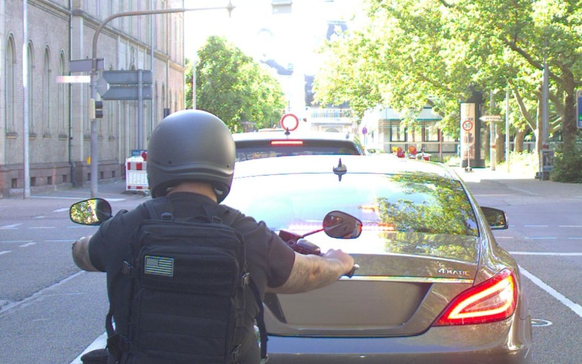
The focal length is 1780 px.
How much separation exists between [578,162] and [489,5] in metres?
7.41

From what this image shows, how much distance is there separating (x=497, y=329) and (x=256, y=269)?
10.4 feet

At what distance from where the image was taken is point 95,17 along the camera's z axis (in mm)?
60922

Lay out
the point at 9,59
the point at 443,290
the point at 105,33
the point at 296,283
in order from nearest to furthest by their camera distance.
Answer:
the point at 296,283 → the point at 443,290 → the point at 9,59 → the point at 105,33

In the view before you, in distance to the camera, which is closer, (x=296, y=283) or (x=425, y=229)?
(x=296, y=283)

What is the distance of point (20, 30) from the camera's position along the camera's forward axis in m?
49.1

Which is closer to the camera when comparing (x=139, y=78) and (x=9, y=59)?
(x=9, y=59)

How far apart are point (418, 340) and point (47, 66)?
4705cm

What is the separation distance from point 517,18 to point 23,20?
32.9m

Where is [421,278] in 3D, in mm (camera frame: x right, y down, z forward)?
(589, 432, 8022)

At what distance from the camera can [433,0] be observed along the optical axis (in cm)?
7670

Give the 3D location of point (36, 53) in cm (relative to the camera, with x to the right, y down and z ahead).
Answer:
(-732, -366, 5162)

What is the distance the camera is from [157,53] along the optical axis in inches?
3130

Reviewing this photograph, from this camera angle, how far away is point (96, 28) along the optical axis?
60990 mm

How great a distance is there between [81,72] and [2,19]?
11788 mm

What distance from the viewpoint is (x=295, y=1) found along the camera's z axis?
5179 cm

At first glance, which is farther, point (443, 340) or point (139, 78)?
point (139, 78)

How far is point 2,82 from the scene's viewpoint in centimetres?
4854

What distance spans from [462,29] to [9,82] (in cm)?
3050

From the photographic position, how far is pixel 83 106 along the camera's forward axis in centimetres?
6023

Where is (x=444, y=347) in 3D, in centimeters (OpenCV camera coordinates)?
(68, 73, 790)

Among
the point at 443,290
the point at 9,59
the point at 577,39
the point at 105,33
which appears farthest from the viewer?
the point at 577,39

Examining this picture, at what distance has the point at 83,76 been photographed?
5225 centimetres
